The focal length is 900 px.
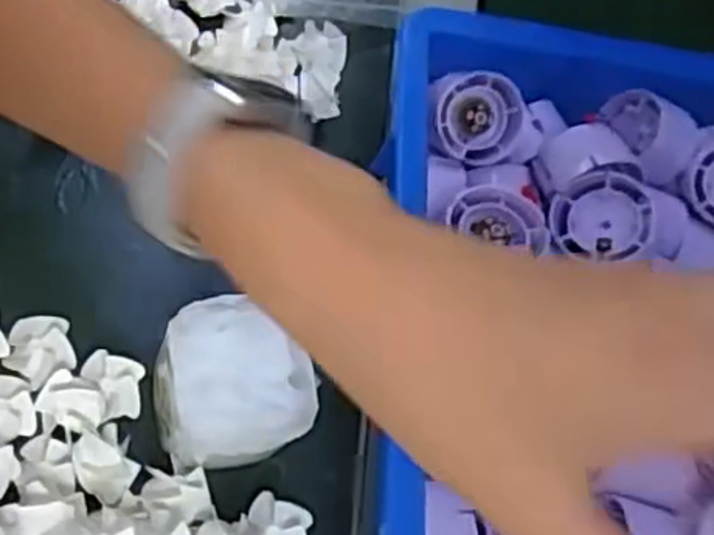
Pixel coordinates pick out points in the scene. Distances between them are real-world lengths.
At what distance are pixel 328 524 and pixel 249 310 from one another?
10.8cm

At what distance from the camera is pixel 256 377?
0.40 meters

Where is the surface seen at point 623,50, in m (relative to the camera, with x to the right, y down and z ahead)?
(0.134, -0.115, 0.500)

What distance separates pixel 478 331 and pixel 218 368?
19.4 cm

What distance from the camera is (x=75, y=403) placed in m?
0.40

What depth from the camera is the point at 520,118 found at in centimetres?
48.4

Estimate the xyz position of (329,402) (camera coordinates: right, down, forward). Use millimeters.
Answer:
(-16, 63, 447)

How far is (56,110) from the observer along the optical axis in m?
0.29

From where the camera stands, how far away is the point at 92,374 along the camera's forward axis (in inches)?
16.40

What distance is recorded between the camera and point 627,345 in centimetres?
21.9

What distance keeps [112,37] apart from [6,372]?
20.4cm

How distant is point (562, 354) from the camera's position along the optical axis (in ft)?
0.73

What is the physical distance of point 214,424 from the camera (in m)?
0.39

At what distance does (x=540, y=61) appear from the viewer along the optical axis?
1.633ft

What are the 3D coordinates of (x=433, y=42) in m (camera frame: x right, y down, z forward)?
(0.038, -0.118, 0.480)
